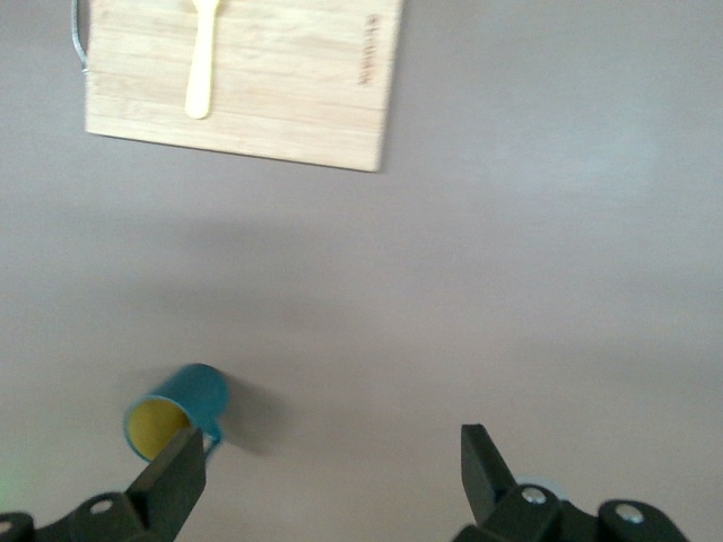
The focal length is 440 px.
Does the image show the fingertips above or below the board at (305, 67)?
below

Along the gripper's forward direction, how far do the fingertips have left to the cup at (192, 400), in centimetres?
approximately 29.5 centimetres

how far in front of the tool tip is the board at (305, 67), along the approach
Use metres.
approximately 0.320 metres

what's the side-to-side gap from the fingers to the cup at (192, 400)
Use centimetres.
left: 17.1 centimetres

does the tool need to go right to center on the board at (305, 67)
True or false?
false

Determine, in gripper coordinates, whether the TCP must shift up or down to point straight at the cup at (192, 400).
down

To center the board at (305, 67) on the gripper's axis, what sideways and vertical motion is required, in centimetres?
left: 4.7 centimetres, up: 23.9 centimetres

